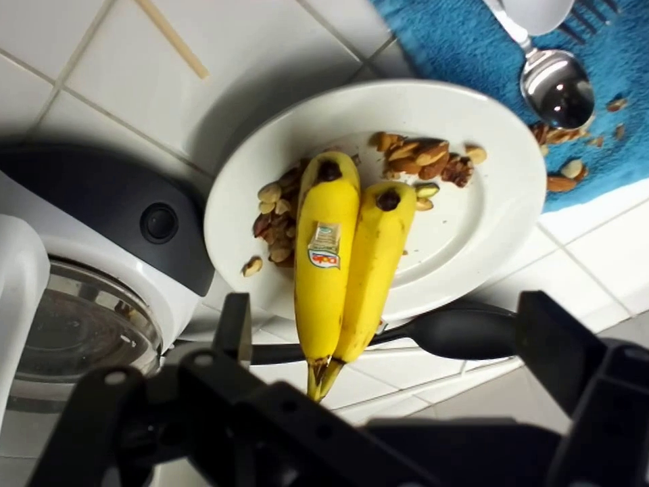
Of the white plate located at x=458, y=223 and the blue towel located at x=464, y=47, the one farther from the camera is the white plate.
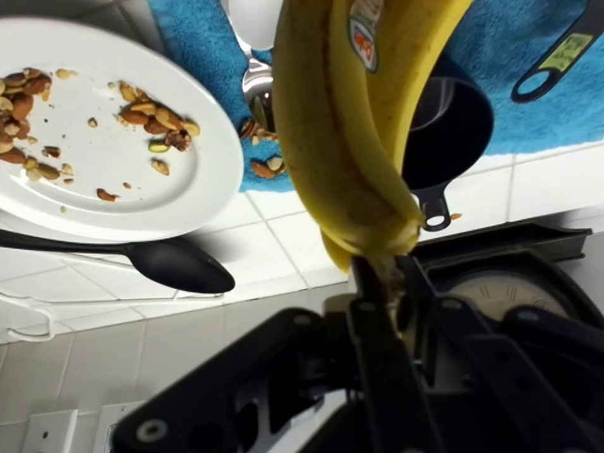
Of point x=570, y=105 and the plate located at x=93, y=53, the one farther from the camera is point x=570, y=105.
